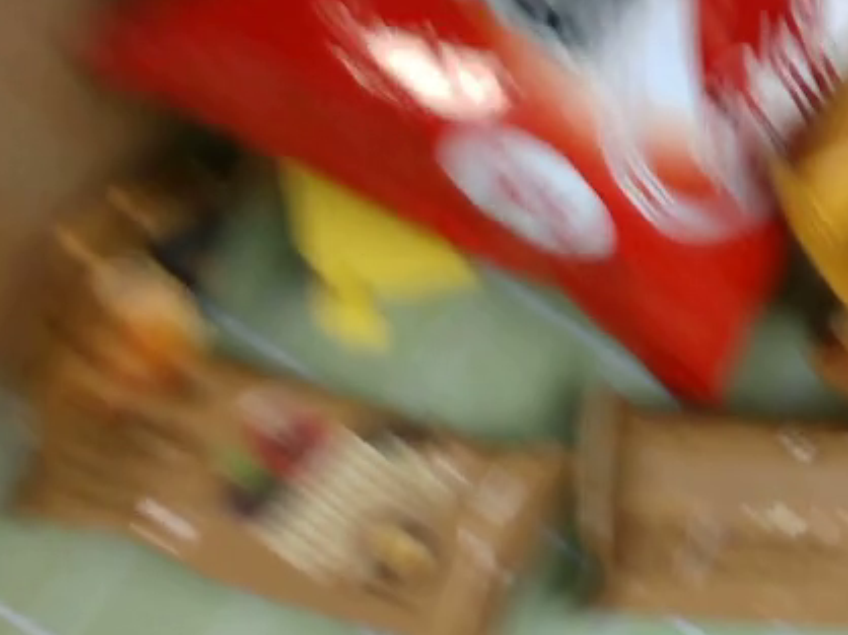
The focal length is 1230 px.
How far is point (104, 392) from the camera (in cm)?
28.1
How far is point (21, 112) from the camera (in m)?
0.211
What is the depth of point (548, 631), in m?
0.306
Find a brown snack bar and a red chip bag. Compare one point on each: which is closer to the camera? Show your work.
Brown snack bar: pixel (711, 518), depth ≈ 28.5 cm
Red chip bag: pixel (516, 104), depth ≈ 20.9 cm
Compare the depths: 20.9 < 28.5
Closer: red chip bag
